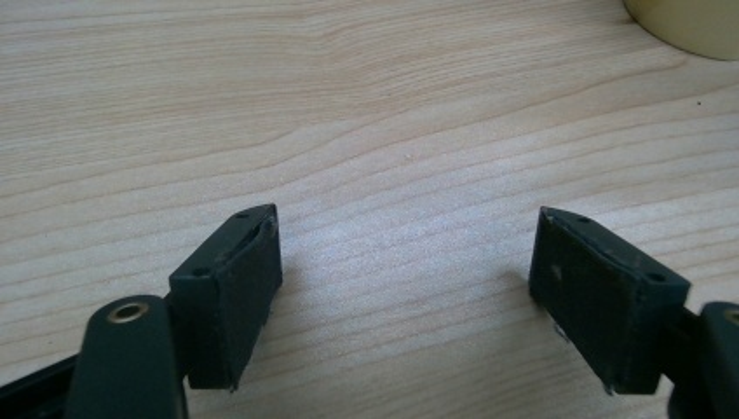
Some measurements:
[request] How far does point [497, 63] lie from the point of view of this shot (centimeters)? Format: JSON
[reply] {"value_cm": 14.8}
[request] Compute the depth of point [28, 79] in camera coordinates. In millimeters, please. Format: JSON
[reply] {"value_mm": 143}
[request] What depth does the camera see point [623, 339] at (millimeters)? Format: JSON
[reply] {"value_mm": 64}
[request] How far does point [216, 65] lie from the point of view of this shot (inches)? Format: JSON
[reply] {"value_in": 5.8}
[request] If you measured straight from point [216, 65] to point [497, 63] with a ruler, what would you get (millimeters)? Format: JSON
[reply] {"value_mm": 110}
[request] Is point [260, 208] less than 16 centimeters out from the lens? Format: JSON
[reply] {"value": true}
